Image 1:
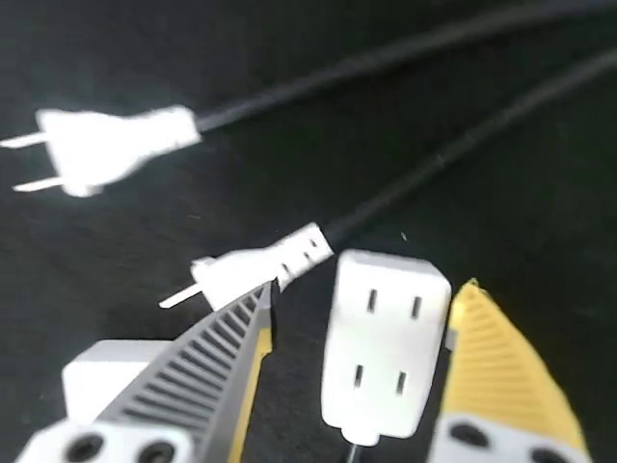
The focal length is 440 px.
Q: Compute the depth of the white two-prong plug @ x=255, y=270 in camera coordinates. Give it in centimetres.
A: 14.0
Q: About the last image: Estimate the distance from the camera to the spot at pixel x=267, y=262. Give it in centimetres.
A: 14.0
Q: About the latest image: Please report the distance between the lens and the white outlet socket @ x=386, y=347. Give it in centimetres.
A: 12.3
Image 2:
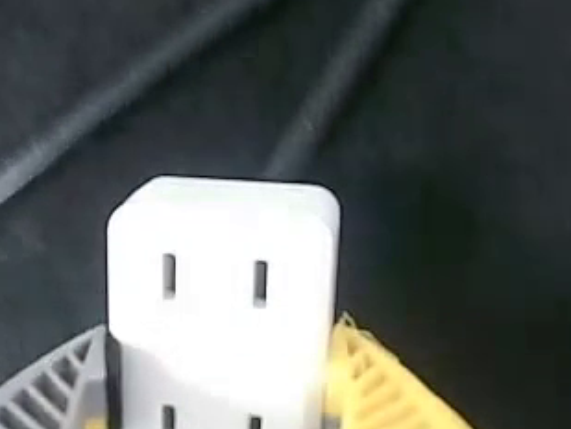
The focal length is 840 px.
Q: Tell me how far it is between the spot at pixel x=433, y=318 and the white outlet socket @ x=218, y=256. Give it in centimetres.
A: 5.2
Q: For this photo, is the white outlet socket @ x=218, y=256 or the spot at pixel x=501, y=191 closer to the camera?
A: white outlet socket @ x=218, y=256
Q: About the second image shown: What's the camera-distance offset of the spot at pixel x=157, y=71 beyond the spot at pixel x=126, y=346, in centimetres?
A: 3.4
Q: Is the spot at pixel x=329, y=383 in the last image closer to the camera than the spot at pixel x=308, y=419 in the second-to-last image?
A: Yep
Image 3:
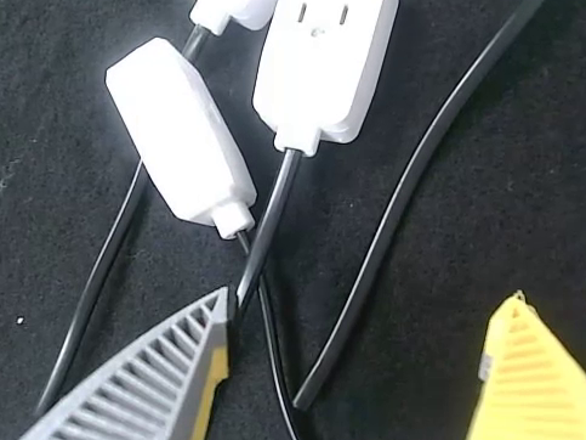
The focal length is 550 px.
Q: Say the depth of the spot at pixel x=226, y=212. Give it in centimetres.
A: 15.0
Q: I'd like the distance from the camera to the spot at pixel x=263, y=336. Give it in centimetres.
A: 15.7
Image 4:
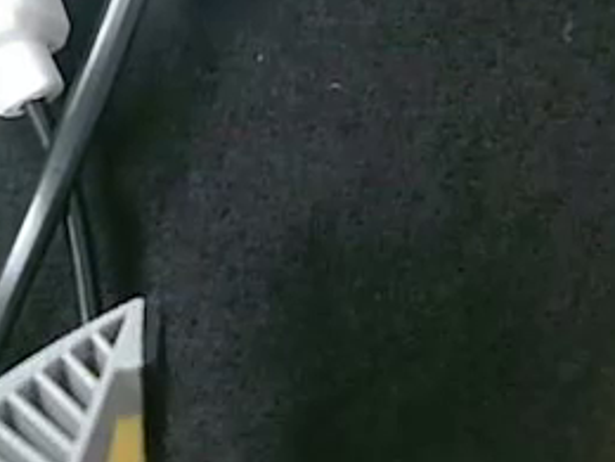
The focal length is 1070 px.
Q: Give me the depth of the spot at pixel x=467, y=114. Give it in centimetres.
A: 14.6
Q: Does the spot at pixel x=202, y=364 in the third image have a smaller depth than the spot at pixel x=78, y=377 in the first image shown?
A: Yep
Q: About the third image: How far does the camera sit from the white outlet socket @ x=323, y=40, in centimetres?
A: 15.0
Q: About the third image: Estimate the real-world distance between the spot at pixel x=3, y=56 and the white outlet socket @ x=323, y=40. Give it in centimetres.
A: 13.8
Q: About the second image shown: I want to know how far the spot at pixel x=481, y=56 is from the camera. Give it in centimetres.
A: 15.1
